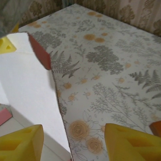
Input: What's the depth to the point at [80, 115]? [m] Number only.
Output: 0.285
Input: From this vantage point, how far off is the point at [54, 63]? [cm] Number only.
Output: 39.4
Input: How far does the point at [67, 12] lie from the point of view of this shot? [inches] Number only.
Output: 23.9
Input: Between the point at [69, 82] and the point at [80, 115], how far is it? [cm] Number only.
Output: 9.9
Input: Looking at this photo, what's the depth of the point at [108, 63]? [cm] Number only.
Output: 37.9
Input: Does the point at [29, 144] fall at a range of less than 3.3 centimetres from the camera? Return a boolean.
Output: False
